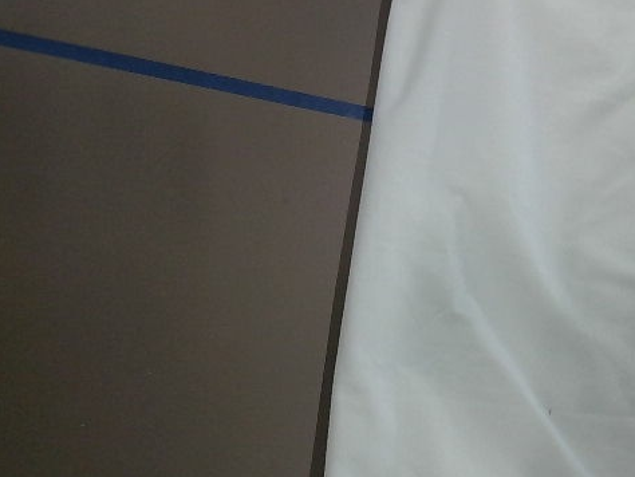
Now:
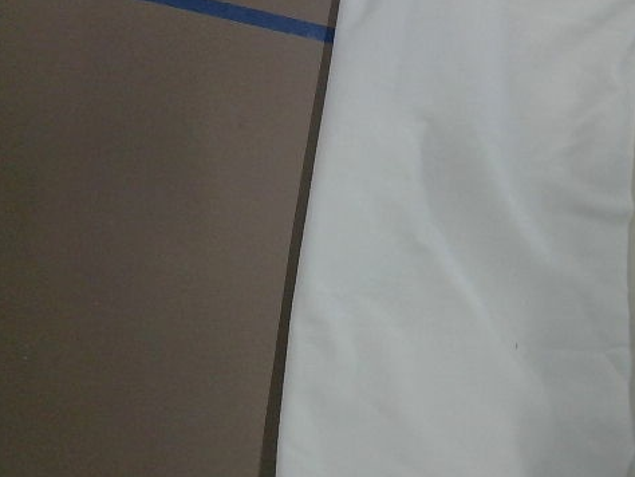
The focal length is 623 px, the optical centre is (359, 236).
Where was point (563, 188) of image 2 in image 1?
[592, 257]
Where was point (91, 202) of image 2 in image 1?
[146, 277]
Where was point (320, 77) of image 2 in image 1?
[360, 154]
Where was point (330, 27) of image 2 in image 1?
[368, 107]
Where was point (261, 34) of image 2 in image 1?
[305, 115]
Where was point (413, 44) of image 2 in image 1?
[447, 122]
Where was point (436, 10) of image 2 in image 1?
[468, 89]
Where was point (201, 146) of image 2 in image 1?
[249, 222]
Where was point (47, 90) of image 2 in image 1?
[107, 171]
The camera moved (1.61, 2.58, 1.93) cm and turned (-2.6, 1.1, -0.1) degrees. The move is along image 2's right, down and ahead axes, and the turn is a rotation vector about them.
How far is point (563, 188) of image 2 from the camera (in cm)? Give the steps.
In image 1: (592, 257)
Lens distortion: small
Without the rotation = (592, 257) rotated by (2.6, -1.1, 0.1) degrees = (578, 229)
Shift in y = 229 − 188 = 41 px
Pixels from centre = 229 − 236 = -7 px
Depth = (focal length × move down − pixels from centre × move ahead) ÷ shift = (623 × 2.58 − (-7) × 1.93) ÷ 41 = (1607.34 − (-13.51)) ÷ 41 = 1620.85 ÷ 41 = 39.5 cm
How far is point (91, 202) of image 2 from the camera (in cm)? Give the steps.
In image 1: (146, 277)
Lens distortion: small
Without the rotation = (146, 277) rotated by (2.6, -1.1, 0.1) degrees = (133, 248)
Shift in y = 248 − 202 = 46 px
Pixels from centre = 248 − 236 = 12 px
Depth = (focal length × move down − pixels from centre × move ahead) ÷ shift = (623 × 2.58 − 12 × 1.93) ÷ 46 = (1607.34 − 23.16) ÷ 46 = 1584.18 ÷ 46 = 34.4 cm
